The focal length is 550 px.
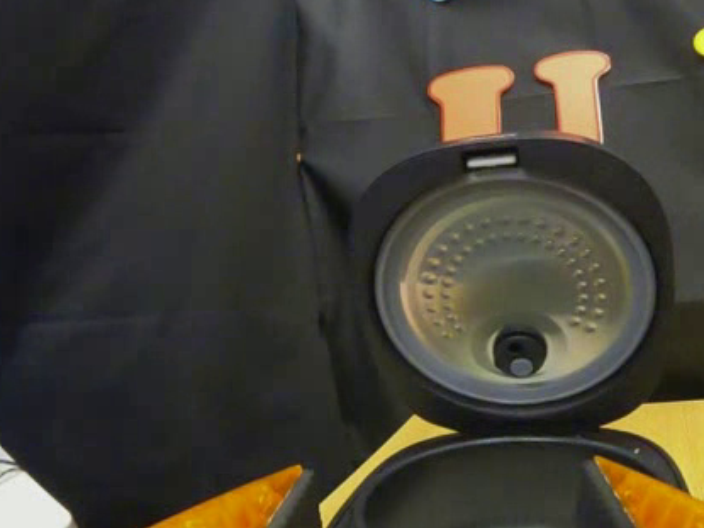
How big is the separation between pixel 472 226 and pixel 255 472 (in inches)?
31.41

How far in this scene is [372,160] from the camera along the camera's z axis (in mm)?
898

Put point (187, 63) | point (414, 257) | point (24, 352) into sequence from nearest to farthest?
point (414, 257), point (24, 352), point (187, 63)

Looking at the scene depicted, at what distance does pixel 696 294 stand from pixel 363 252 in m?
0.55

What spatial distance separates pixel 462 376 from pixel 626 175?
197 mm

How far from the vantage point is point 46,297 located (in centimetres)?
76.4

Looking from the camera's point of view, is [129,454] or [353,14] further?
[353,14]

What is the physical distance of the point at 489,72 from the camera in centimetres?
78.8

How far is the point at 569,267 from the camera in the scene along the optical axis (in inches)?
12.63

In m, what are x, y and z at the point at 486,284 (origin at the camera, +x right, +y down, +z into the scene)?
(0.088, 0.016, 0.347)

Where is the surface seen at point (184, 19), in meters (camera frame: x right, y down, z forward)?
(-0.330, -0.495, 0.863)

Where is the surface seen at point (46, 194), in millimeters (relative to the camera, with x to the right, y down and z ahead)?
(-498, -118, 760)

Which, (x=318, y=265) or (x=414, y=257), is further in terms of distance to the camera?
(x=318, y=265)

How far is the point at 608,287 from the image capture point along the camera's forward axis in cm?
31.4

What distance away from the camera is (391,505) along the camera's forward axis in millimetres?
304

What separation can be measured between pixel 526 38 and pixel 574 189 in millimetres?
604

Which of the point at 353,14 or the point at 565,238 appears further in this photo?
the point at 353,14

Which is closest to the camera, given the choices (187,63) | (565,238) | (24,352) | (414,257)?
(565,238)

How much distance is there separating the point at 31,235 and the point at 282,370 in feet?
1.69

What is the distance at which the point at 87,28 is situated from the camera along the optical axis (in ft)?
2.47

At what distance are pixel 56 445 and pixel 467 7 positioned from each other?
1080 mm

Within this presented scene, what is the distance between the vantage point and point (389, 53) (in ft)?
2.93

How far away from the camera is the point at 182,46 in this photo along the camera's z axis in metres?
0.87
